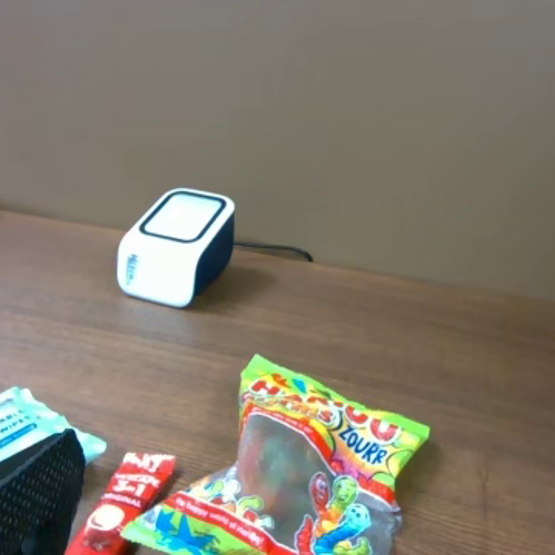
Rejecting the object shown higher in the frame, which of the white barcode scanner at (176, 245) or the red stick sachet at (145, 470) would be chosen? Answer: the red stick sachet
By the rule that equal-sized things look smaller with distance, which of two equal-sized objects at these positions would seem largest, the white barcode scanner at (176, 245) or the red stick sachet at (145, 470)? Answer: the red stick sachet
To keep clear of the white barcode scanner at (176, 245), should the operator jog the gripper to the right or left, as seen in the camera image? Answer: right
